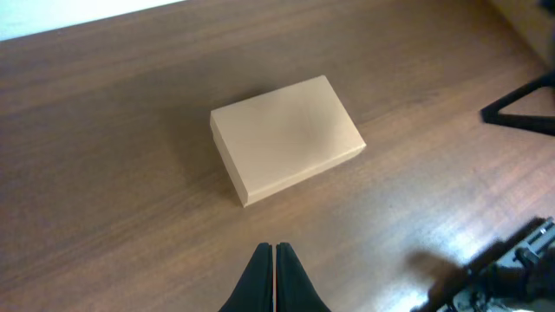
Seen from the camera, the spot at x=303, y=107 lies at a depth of 0.433 m.
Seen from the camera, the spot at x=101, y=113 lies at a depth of 0.480 m.
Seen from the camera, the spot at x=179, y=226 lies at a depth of 0.438 m.
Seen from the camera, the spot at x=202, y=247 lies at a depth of 0.433 m.
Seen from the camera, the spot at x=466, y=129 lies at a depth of 0.611 m.
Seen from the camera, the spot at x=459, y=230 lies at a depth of 0.521 m.
